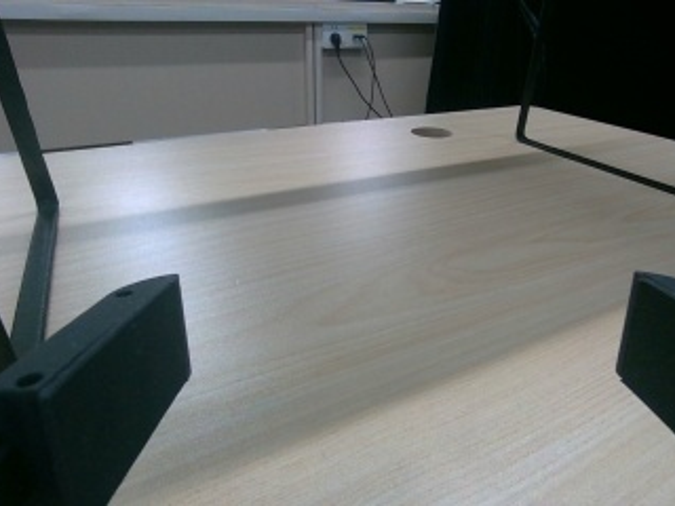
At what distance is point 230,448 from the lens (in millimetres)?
153

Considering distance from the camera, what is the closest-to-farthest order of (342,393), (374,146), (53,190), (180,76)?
(342,393) → (53,190) → (374,146) → (180,76)

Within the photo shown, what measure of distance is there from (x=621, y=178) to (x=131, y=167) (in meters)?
0.431

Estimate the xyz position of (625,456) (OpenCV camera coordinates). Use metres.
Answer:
(0.096, 0.068, 0.146)

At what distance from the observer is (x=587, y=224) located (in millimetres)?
309

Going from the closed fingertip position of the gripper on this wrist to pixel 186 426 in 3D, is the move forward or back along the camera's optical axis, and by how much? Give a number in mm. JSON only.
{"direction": "forward", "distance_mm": 48}

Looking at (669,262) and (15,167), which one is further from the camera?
(15,167)

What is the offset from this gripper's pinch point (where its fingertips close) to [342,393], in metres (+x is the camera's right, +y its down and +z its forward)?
(-0.014, 0.045, 0.061)

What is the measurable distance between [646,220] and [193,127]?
155.8cm

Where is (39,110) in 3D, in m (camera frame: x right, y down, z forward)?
(-0.905, -0.433, 1.441)

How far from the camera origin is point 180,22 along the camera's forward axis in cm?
147.6

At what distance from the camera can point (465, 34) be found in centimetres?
147.7

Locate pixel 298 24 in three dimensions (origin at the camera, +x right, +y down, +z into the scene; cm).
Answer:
(-13.6, -80.4, 161.7)

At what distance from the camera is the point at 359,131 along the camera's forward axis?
1.717 feet

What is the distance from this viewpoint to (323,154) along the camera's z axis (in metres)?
0.439

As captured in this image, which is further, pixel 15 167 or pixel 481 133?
pixel 481 133

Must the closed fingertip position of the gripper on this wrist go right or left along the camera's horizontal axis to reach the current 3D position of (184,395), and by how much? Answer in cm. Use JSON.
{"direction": "left", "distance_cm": 7.3}

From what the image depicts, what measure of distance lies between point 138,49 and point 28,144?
4.494 feet

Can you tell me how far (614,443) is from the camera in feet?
0.493

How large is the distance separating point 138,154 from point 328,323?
307mm

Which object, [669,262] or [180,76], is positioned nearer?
[669,262]

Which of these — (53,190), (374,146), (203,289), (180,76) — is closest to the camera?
(203,289)

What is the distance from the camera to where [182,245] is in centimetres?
27.9

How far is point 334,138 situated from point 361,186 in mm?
151

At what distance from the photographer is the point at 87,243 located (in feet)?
0.925

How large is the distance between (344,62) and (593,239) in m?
1.608

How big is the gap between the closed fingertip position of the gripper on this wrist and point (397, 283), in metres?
0.129
